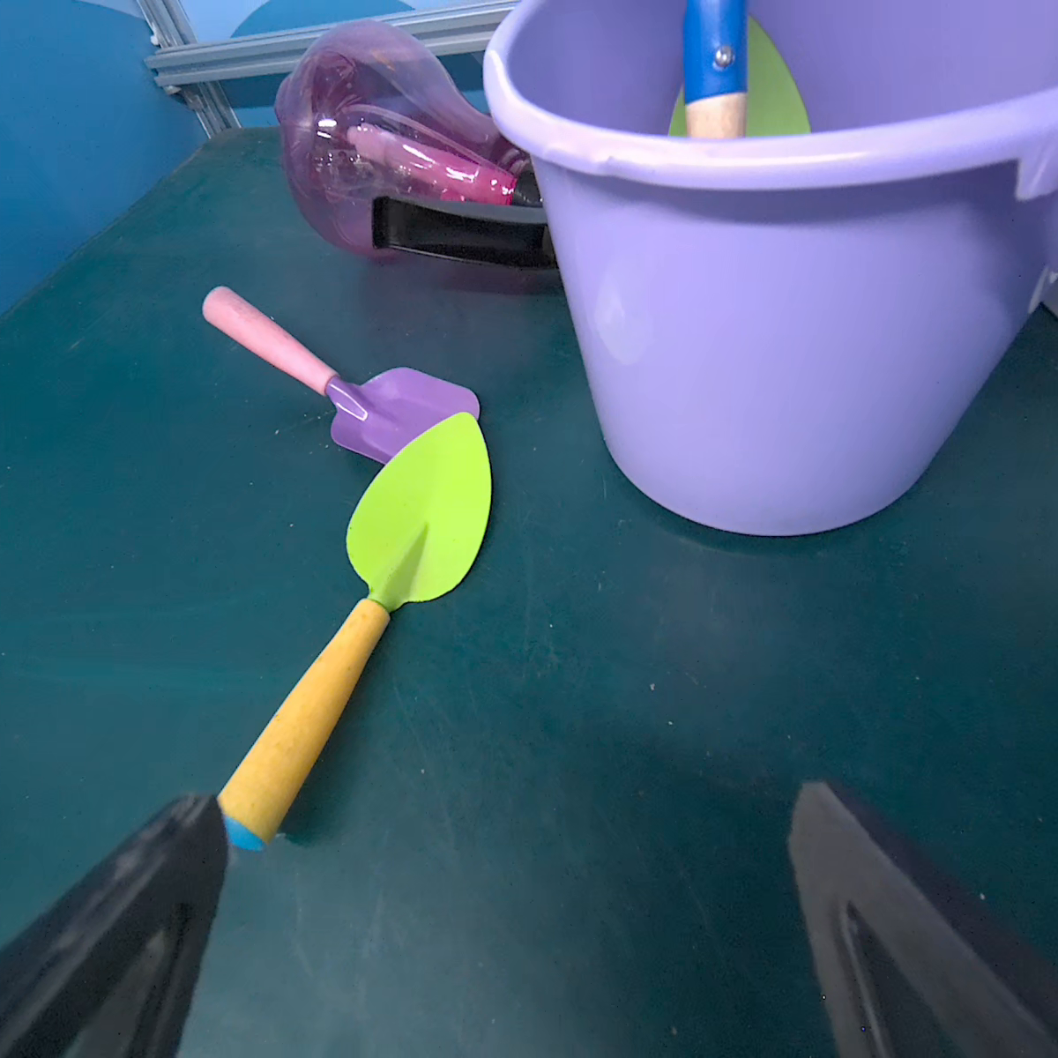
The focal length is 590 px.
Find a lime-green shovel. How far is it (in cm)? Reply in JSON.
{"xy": [419, 519], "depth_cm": 32.0}
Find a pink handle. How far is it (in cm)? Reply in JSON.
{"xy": [230, 310], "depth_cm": 38.7}
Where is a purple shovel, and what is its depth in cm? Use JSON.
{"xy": [401, 402], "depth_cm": 37.7}
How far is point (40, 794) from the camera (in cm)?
28.5
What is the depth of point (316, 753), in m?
0.253
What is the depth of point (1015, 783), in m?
0.203
